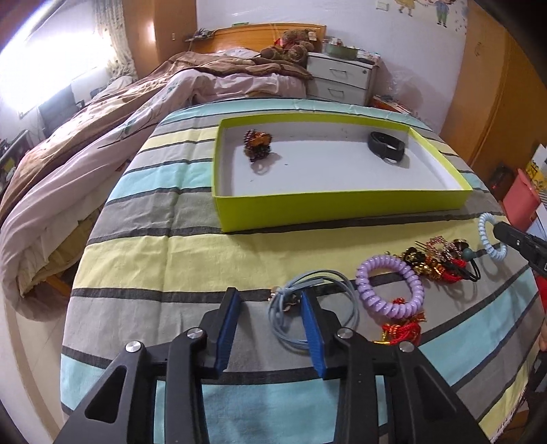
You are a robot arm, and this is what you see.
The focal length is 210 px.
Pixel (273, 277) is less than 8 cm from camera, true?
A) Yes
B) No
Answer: B
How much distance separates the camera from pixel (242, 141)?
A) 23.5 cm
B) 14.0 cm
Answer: A
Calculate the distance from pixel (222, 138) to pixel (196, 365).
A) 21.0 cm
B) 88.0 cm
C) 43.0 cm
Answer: A
